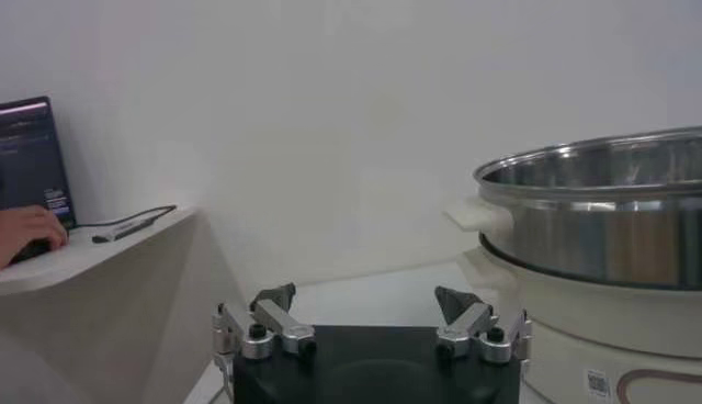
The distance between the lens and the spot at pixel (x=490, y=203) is 13.6 inches.
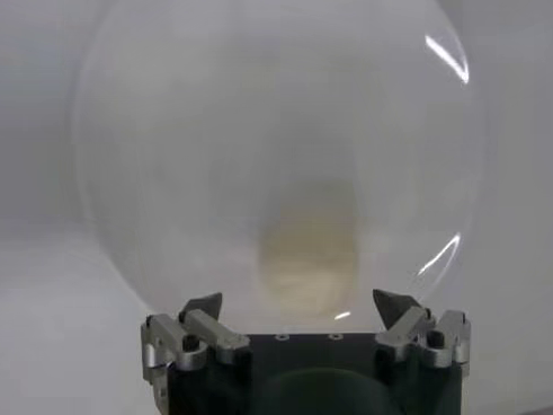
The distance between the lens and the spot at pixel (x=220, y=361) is 5.8 inches.
